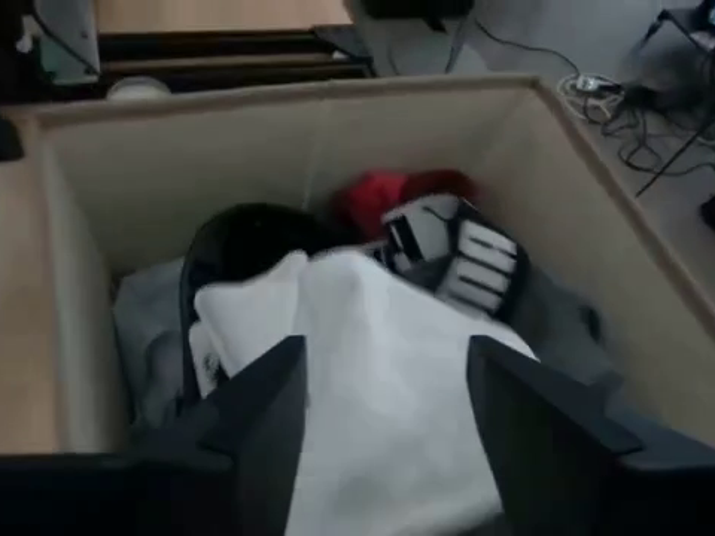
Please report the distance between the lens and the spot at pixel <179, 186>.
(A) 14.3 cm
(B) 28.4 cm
(B) 28.4 cm
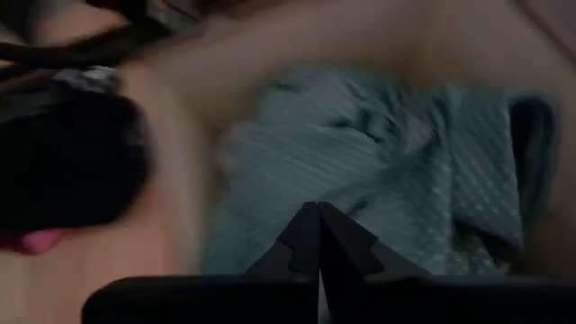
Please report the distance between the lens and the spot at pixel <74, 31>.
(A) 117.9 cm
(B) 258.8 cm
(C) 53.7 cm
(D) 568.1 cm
(C) 53.7 cm
